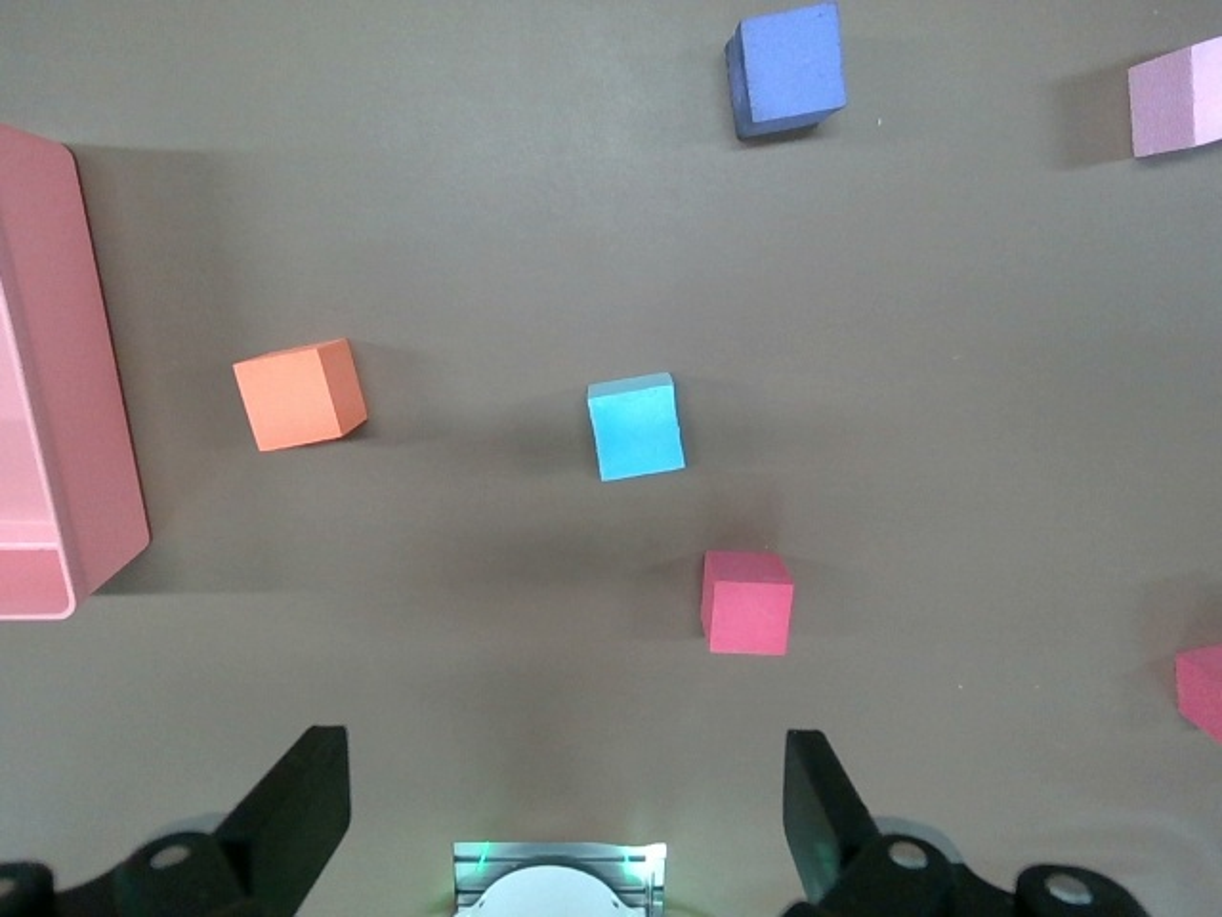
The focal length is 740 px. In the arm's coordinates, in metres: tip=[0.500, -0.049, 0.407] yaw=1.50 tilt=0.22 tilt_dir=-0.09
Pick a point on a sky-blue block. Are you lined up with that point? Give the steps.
Sky-blue block: at (634, 415)
Spot straight below the gripper: (602, 401)
Offset right in the image ≈ 0.022 m
Offset up in the image ≈ -0.009 m
Image right, in the arm's axes = (cos(yaw), sin(yaw)) = (cos(1.50), sin(1.50)) = (0.071, 0.997)
Image up, in the arm's axes = (-sin(yaw), cos(yaw)) = (-0.997, 0.071)
Move = offset right × image right + offset up × image up = 0.022 × (0.071, 0.997) + (-0.009) × (-0.997, 0.071) = (0.011, 0.021) m
New position = tip + move = (0.500, -0.049) + (0.011, 0.021) = (0.511, -0.028) m
Length of the move = √(0.011² + 0.021²) = 0.024 m
Lined up (within 0.02 m)? 0.024 ≥ 0.02, so no
